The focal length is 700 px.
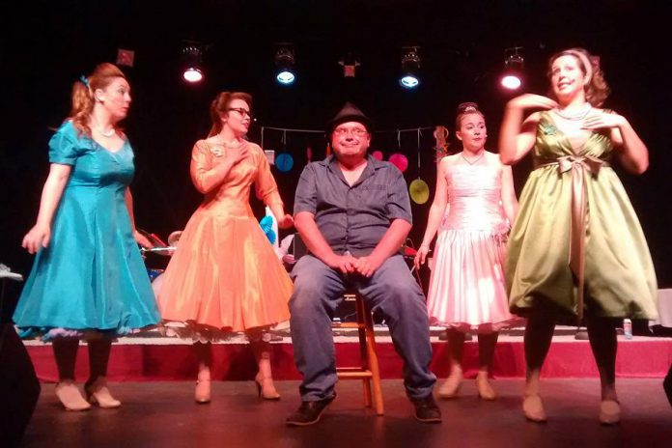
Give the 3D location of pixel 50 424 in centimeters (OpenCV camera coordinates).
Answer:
(-110, 77, 269)

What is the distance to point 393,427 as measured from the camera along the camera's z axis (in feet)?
8.65

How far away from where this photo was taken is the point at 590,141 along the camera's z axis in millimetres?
2854

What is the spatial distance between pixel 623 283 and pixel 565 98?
835mm

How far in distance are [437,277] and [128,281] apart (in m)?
1.57

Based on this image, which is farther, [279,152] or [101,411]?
[279,152]

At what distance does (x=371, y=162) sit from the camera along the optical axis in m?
3.24

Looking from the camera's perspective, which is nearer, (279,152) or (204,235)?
(204,235)

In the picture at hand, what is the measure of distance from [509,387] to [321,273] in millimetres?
1582

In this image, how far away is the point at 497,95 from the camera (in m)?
7.82

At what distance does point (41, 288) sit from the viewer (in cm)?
303

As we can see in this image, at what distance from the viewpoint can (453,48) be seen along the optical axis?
734 cm

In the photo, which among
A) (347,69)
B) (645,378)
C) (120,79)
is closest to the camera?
(120,79)

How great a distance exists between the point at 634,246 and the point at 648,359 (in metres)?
1.94

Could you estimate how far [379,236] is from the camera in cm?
307

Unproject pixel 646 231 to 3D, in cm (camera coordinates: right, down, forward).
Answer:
(294, 7, 661)

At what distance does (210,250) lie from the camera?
339 centimetres

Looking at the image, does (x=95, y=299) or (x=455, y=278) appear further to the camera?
(x=455, y=278)

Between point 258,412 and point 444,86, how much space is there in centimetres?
585

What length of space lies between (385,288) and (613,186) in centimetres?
101

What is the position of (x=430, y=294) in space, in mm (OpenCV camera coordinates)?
(498, 375, 3689)

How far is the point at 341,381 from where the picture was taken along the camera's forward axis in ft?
13.8

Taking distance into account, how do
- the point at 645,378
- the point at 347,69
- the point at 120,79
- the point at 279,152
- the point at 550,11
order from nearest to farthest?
the point at 120,79
the point at 645,378
the point at 550,11
the point at 347,69
the point at 279,152
